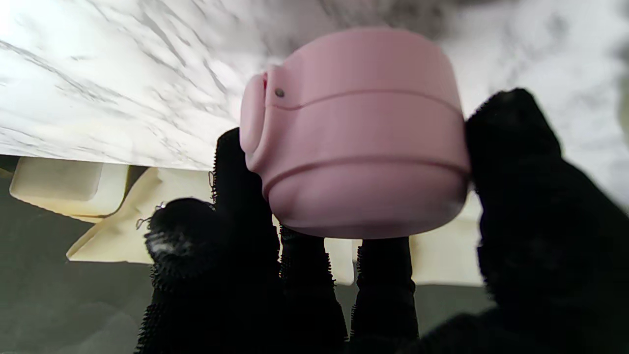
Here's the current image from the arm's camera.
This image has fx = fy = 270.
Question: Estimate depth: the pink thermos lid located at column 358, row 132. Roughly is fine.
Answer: ~3 inches

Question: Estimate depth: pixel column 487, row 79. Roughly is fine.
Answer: ~6 inches

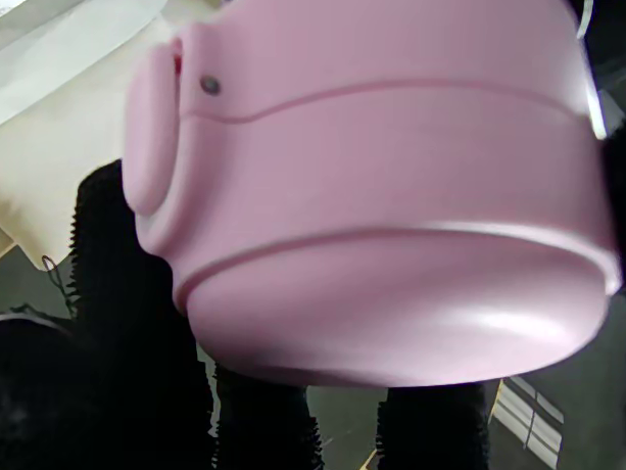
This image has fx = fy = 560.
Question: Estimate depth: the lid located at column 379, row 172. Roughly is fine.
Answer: ~3 inches

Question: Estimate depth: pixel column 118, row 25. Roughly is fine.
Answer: ~25 inches

